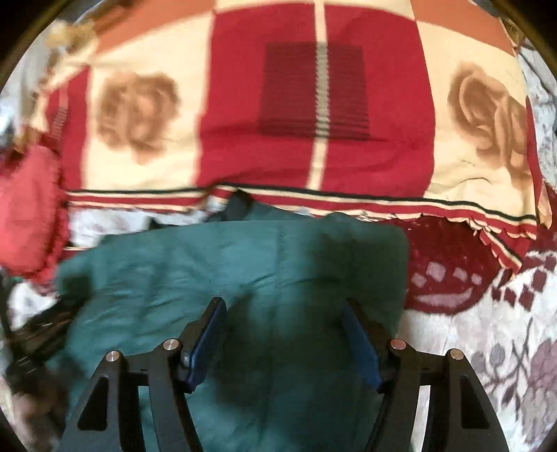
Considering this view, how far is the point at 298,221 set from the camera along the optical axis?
6.33 inches

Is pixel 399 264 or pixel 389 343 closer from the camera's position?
pixel 389 343

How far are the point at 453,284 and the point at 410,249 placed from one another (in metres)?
0.067

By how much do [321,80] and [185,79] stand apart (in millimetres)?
171

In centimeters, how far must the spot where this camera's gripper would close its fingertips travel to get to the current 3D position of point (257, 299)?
1.7

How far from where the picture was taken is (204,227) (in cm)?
17.3

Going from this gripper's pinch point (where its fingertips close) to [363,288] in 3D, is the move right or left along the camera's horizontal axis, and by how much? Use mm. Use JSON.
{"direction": "right", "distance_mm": 53}

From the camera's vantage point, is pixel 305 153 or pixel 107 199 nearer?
pixel 305 153

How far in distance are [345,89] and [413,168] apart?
0.115 meters

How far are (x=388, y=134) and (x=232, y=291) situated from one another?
0.713 feet

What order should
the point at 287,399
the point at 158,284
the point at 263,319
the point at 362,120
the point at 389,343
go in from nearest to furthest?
the point at 389,343 → the point at 287,399 → the point at 263,319 → the point at 158,284 → the point at 362,120

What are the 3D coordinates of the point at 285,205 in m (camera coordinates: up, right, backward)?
(0.045, 0.006, -0.242)

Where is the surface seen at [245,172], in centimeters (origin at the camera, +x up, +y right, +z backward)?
(8.2, -4.0, -22.9)

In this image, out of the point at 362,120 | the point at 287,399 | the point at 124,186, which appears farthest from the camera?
the point at 124,186

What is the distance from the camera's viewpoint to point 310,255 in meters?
0.141

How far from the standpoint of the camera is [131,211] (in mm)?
278

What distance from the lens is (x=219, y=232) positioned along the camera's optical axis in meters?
0.167

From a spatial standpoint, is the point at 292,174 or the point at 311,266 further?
the point at 292,174

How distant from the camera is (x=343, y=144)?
0.202 metres

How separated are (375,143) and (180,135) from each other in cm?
23.1

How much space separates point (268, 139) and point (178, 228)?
0.431ft

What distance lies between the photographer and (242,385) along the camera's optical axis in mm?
104

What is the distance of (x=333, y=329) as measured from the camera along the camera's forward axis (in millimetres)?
117

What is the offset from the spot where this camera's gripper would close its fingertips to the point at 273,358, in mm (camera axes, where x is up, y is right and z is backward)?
(-29, -6, 18)

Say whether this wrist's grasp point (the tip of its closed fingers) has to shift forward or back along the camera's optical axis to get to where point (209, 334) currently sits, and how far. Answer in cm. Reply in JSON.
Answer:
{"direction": "back", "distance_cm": 4.4}

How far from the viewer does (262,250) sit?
0.149 metres

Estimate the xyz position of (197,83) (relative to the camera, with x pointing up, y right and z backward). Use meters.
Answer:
(0.202, -0.103, -0.196)
